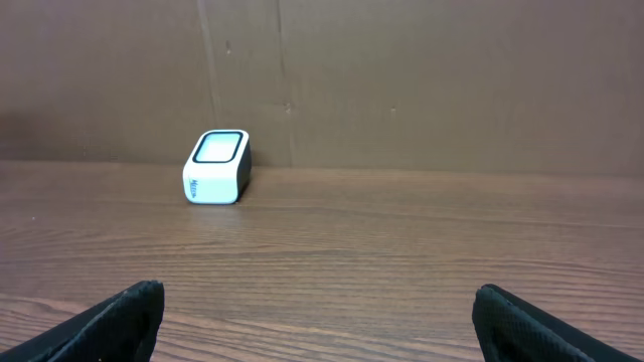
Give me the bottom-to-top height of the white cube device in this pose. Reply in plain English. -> It stands 8.7 cm high.
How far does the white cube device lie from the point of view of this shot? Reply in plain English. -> The camera is 51.0 cm from the white cube device.
